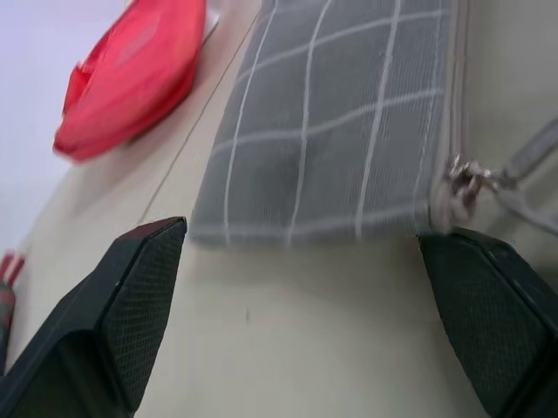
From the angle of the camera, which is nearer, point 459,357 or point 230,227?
point 459,357

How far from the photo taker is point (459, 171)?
0.078 metres

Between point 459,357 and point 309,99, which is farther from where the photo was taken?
point 309,99

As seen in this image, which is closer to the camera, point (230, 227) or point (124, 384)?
point (124, 384)

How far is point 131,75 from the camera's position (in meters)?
0.331

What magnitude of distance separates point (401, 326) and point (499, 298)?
28mm

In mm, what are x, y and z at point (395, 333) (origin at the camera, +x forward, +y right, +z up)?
(87, 30, -32)

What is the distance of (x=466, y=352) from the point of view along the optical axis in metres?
0.075

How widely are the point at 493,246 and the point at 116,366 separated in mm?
77

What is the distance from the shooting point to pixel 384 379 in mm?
84

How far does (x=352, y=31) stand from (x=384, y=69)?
1.18 inches

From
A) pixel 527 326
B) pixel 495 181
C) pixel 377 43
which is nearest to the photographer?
pixel 527 326

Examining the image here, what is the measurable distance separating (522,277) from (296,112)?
8.6cm

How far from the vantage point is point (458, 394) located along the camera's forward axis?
7.2cm

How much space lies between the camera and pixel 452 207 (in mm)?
77

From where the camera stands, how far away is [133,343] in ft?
0.215

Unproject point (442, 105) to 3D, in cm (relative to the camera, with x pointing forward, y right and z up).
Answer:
(8.7, 4.3, 2.7)

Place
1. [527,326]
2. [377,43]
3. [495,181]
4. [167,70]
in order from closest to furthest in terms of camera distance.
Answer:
[527,326] < [495,181] < [377,43] < [167,70]

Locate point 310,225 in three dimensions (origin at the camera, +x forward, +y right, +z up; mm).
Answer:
(105, 10, -5)

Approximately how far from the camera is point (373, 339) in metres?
0.090

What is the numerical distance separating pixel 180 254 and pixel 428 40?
9.8 cm

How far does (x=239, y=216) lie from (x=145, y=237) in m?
0.051

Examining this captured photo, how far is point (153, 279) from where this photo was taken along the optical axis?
7.4cm
